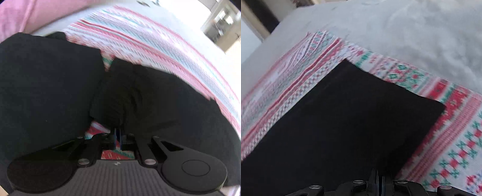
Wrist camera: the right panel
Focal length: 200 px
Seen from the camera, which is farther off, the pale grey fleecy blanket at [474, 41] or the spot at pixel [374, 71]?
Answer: the spot at pixel [374, 71]
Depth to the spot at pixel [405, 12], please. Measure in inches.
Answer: 13.9 in
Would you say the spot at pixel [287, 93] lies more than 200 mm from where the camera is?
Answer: yes
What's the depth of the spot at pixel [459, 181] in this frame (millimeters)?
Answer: 128 mm
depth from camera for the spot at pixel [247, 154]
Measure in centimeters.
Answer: 33.7 cm
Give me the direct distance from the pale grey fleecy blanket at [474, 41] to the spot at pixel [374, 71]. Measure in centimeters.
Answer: 13.9 cm
